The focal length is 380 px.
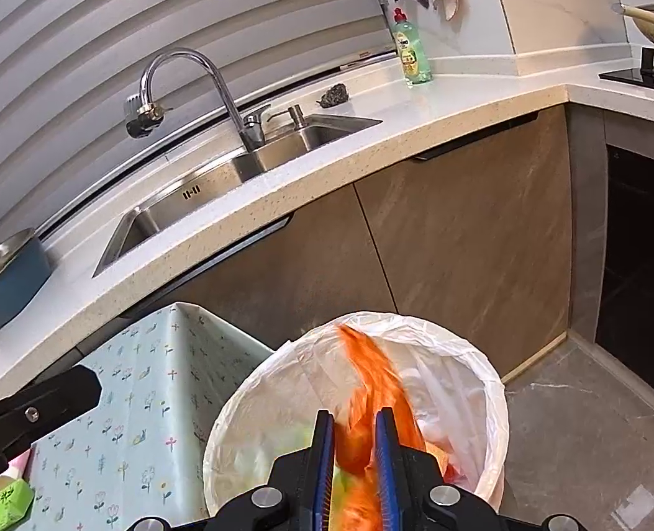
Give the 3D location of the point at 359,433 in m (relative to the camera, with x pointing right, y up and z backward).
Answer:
(0.009, -0.049, -0.105)

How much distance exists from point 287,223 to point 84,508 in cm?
44.4

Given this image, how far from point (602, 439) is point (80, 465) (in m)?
1.083

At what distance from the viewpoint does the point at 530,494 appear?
27.69 inches

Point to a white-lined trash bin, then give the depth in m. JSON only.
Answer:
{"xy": [490, 396], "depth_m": 0.236}

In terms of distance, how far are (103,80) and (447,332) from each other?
3.532ft

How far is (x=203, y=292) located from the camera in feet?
1.832

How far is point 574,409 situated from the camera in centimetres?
83.0

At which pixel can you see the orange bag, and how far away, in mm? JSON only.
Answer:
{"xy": [372, 389], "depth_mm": 116}

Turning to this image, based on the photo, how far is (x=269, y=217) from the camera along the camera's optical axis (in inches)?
21.15

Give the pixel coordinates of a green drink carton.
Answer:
(3, 507)

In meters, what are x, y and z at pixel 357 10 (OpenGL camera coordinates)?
(0.075, 0.808, -1.010)

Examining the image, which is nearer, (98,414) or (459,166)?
(98,414)

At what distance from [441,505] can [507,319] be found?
876 millimetres

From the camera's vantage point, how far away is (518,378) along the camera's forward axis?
98.5 cm

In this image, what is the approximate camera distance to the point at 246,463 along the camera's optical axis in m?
0.318

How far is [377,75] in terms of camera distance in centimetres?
106.8

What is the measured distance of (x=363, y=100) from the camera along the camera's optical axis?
3.126 feet

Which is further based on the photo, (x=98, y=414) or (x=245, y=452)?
(x=98, y=414)

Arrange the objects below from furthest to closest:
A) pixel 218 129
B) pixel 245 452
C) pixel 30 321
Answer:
pixel 218 129 > pixel 30 321 > pixel 245 452
